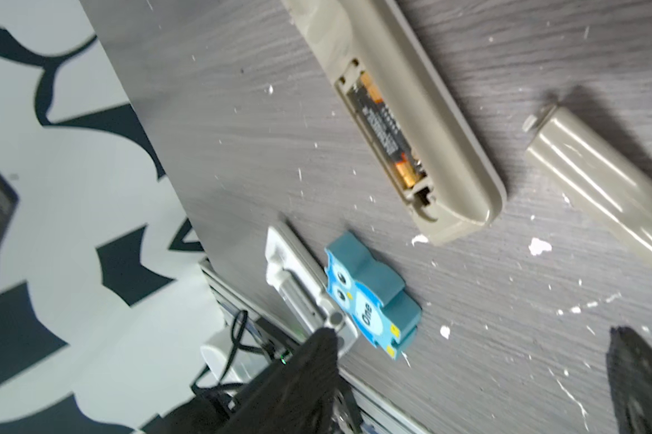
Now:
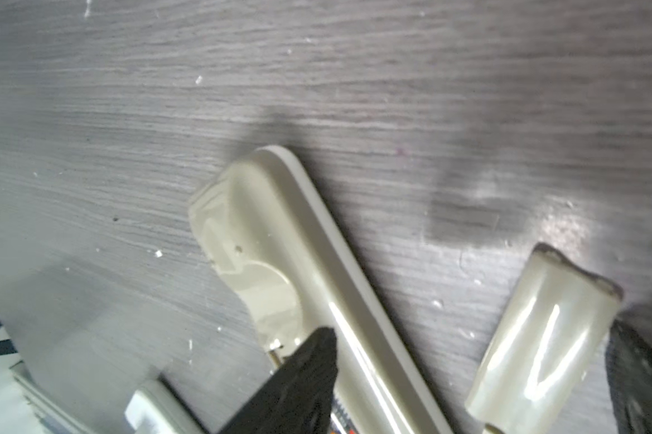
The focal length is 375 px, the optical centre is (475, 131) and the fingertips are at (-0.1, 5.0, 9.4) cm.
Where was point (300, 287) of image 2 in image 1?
[349, 9]
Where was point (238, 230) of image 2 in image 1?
out of view
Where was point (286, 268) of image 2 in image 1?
out of view
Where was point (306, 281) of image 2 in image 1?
[353, 4]
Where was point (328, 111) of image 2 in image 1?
out of view
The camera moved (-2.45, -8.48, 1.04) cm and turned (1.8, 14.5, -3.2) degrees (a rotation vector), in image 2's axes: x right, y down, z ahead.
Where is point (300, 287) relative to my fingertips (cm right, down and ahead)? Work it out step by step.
In image 1: (349, 9)
Lens distortion: small
With the camera's turn undone = (349, 9) rotated by (-1.8, -14.5, 3.2) degrees = (241, -3)
Shift in y = -3 - 287 = -290 px
Pixels from centre = -3 - 131 = -134 px
Depth = (focal length * move down - pixels from centre * move ahead) / shift = (375 * (-8.48) - (-134) * 1.04) / (-290) = (-3180 - (-139.36)) / (-290) = -3040.64 / (-290) = 10.5 cm
Right of the camera: about -4.9 cm
Down from the camera: about 4.1 cm
Offset = (right, down, depth) - fingertips = (-4.9, 4.1, 10.5) - (-0.1, 5.0, 9.4) = (-4.8, -0.9, 1.1) cm
Between the fingers? maybe
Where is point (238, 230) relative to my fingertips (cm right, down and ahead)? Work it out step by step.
In image 1: out of view, so can't triangulate
Estimated depth: about 11.0 cm
Right of the camera: about -6.9 cm
Down from the camera: about 2.7 cm
Offset = (right, down, depth) - fingertips = (-6.9, 2.7, 11.0) - (-0.1, 5.0, 9.4) = (-6.8, -2.3, 1.6) cm
Between the fingers? no
